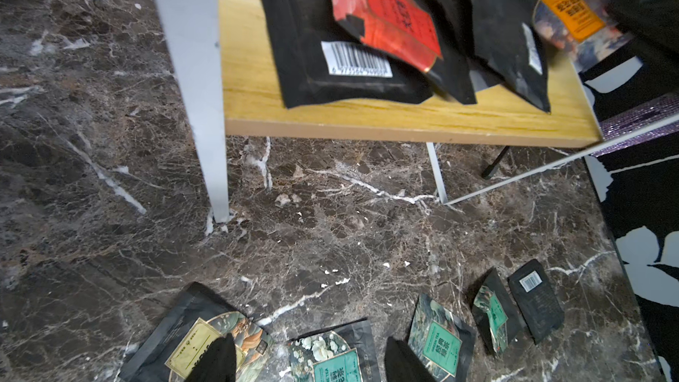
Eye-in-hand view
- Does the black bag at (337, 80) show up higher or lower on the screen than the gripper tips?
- In the image, the black bag at (337, 80) appears higher than the gripper tips.
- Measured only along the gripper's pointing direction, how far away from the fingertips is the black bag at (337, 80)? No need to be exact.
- It's 61 mm.
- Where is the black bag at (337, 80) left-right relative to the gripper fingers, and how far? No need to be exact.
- 7 mm to the right, roughly.
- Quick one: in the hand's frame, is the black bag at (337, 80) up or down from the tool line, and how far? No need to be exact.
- It's 85 mm up.
